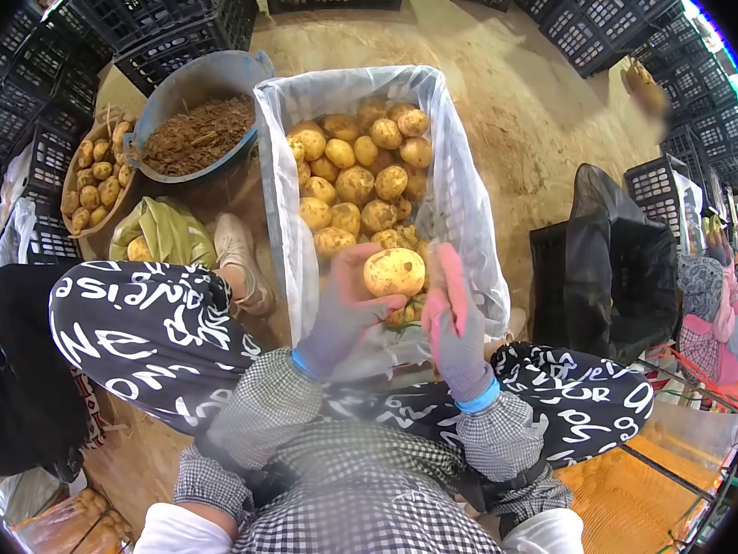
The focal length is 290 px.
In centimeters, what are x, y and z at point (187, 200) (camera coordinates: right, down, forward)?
(-50.2, -21.5, 65.5)

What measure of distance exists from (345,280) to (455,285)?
12.5 centimetres

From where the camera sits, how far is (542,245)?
70.3cm

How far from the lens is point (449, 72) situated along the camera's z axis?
0.764 m

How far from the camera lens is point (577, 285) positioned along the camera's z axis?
497 mm

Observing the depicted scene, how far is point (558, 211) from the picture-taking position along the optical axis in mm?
769

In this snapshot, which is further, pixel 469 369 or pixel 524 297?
pixel 524 297

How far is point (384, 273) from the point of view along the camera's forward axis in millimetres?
311

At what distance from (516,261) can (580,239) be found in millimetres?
255

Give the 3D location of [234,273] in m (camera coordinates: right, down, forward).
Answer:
(-0.274, -0.009, 0.537)

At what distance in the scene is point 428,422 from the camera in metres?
0.362

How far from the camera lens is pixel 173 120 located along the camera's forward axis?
1.865 ft

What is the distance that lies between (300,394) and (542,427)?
32.8 centimetres

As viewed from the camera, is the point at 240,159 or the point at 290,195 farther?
the point at 240,159

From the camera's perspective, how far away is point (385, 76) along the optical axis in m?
0.421

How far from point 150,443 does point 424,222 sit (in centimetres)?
114.6

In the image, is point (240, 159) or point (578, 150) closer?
point (240, 159)

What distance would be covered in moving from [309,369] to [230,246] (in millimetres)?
408

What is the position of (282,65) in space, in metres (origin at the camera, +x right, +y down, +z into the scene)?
(-0.290, -0.729, 0.743)

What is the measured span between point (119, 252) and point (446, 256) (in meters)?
0.710

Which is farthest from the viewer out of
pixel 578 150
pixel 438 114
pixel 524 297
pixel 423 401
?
pixel 578 150

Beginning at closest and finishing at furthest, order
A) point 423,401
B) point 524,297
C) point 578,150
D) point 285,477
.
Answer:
point 285,477, point 423,401, point 524,297, point 578,150

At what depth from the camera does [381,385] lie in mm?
485
